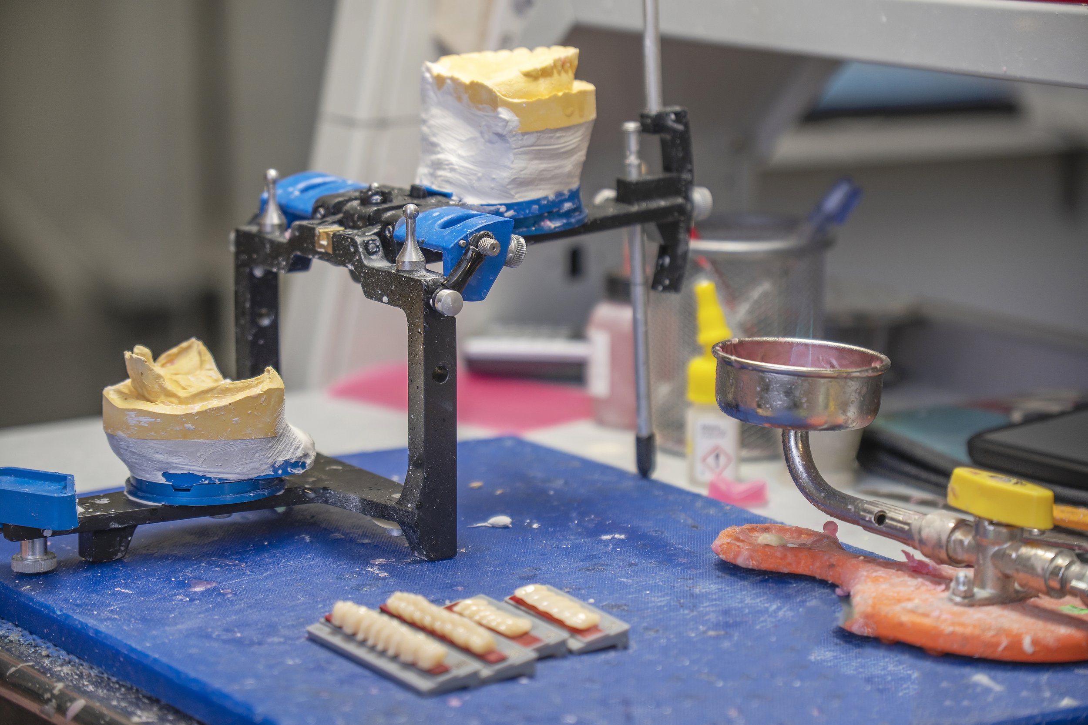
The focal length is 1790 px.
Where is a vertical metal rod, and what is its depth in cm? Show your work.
Position in the image: (640, 310)
Endpoints: (630, 121), (646, 473)
Apparent span = sqrt((646 - 630)**2 + (473 - 121)**2) = 352 px
Real span ~ 14.2 cm
Distance = focal length * real span / apparent span = 1790 * 14.2 / 352 = 72.2 cm
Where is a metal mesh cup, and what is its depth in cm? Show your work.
Position in the image: (750, 305)
Endpoints: (658, 442), (791, 216)
Apparent span = sqrt((791 - 658)**2 + (442 - 216)**2) = 262 px
Real span ~ 11.6 cm
Distance = focal length * real span / apparent span = 1790 * 11.6 / 262 = 79.3 cm
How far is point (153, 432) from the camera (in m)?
0.623
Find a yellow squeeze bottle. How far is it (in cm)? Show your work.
Position in the image: (702, 401)
Endpoints: (706, 279), (708, 486)
Apparent span = sqrt((708 - 706)**2 + (486 - 279)**2) = 207 px
Real span ~ 8.5 cm
Distance = focal length * real span / apparent span = 1790 * 8.5 / 207 = 73.5 cm
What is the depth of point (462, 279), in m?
0.609
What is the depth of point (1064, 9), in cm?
65.0
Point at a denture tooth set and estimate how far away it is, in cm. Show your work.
Position in the image: (467, 636)
Endpoints: (310, 638), (628, 627)
Apparent span = sqrt((628 - 310)**2 + (638 - 627)**2) = 318 px
Real span ~ 10.1 cm
Distance = focal length * real span / apparent span = 1790 * 10.1 / 318 = 56.9 cm
